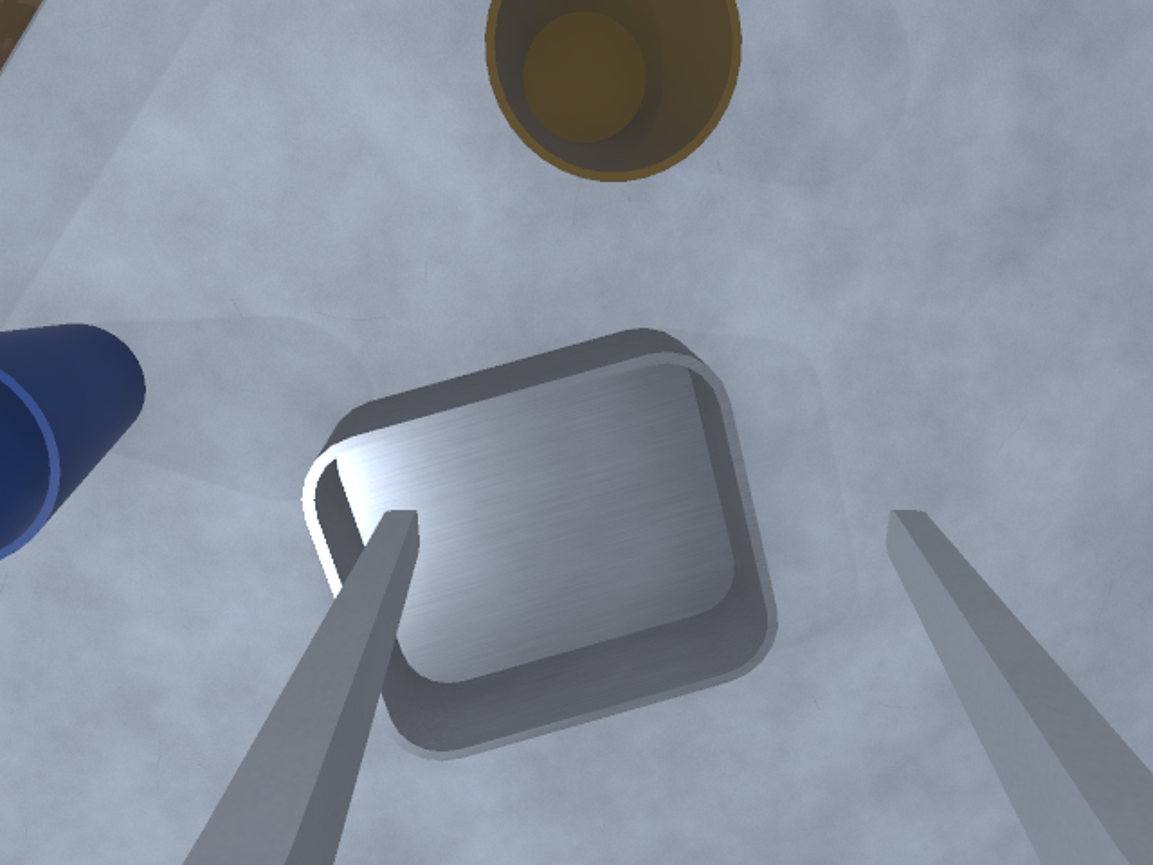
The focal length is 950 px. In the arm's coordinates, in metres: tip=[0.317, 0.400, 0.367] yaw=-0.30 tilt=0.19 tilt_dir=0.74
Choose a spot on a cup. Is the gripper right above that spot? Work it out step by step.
Cup: pixel (613, 80)
Where the gripper would land: (545, 294)
Error right in the image: about 0.029 m
Error up in the image: about 0.088 m
Image right, in the arm's axes = (cos(yaw), sin(yaw)) = (cos(-0.30), sin(-0.30)) = (0.955, -0.296)
Image up, in the arm's axes = (-sin(yaw), cos(yaw)) = (0.296, 0.955)
Move = error right * image right + error up * image up = 0.029 * (0.955, -0.296) + 0.088 * (0.296, 0.955) = (0.054, 0.075) m
Target = tip + move = (0.317, 0.400) + (0.054, 0.075) = (0.371, 0.475) m
Length of the move = sqrt(0.054^2 + 0.075^2) = 0.092 m
Lined up (within 0.02 m)? 0.092 >= 0.02, so no
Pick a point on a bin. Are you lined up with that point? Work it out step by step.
Bin: pixel (553, 541)
Where the gripper would land: (545, 294)
Error right in the image: about 0.003 m
Error up in the image: about -0.114 m
Image right, in the arm's axes = (cos(yaw), sin(yaw)) = (cos(-0.30), sin(-0.30)) = (0.955, -0.296)
Image up, in the arm's axes = (-sin(yaw), cos(yaw)) = (0.296, 0.955)
Move = error right * image right + error up * image up = 0.003 * (0.955, -0.296) + (-0.114) * (0.296, 0.955) = (-0.031, -0.110) m
Target = tip + move = (0.317, 0.400) + (-0.031, -0.110) = (0.286, 0.290) m
Length of the move = sqrt((-0.031)^2 + (-0.110)^2) = 0.114 m
Lined up (within 0.02 m)? 0.114 >= 0.02, so no
